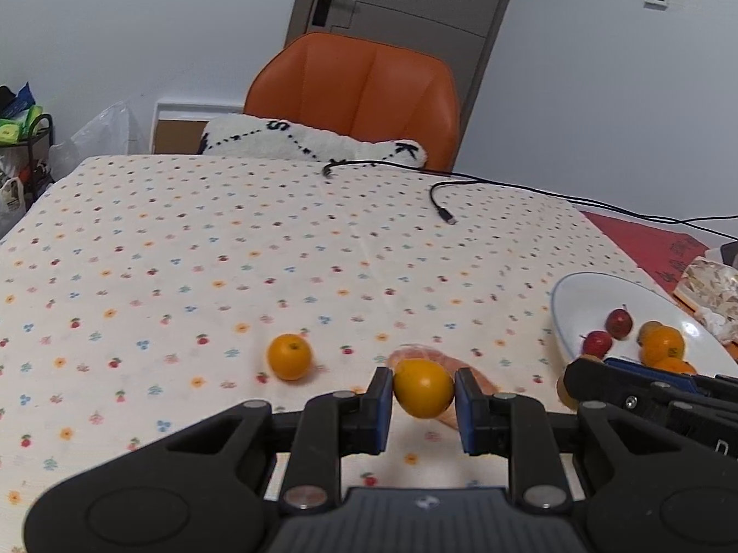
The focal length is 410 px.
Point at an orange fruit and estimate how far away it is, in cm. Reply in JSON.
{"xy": [288, 354], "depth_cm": 20.1}
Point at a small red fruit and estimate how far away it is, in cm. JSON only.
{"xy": [599, 341], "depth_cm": 28.2}
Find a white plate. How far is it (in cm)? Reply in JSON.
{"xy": [583, 299], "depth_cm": 33.1}
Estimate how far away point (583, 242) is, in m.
0.53
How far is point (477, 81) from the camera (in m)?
1.72
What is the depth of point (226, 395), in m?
0.19
